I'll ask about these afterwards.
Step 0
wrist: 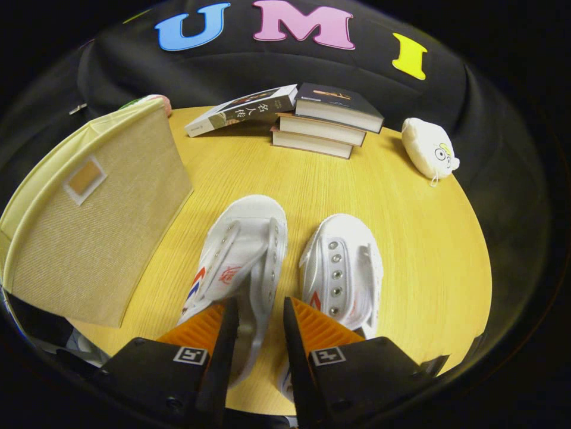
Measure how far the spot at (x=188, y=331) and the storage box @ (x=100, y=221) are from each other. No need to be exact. about 15 centimetres
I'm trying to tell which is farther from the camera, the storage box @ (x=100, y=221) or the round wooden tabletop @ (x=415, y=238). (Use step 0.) the round wooden tabletop
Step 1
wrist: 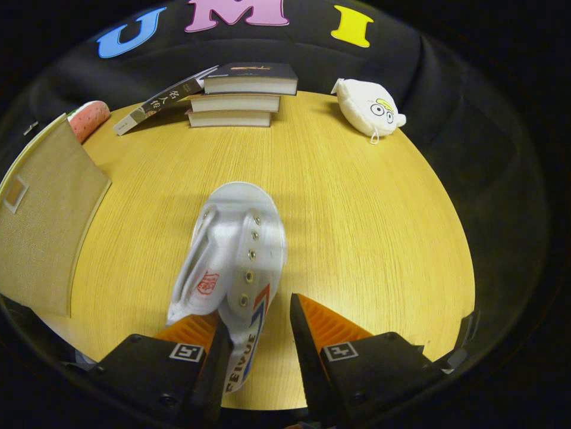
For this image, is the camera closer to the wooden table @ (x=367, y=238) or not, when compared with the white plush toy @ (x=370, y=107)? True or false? true
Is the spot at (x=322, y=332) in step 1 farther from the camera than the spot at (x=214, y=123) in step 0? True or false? false
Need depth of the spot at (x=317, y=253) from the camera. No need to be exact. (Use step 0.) about 19 centimetres
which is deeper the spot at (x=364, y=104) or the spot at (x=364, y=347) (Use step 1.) the spot at (x=364, y=104)
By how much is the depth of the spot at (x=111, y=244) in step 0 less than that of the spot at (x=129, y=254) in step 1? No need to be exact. 4 centimetres
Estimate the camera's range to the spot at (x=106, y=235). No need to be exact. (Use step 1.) about 19 centimetres
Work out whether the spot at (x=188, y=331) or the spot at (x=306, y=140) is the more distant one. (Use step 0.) the spot at (x=306, y=140)
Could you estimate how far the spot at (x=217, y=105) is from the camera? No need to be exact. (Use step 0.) about 64 centimetres
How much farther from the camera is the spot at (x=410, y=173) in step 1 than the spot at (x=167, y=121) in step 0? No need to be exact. 15 centimetres
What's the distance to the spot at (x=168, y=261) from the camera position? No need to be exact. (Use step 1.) about 19 centimetres
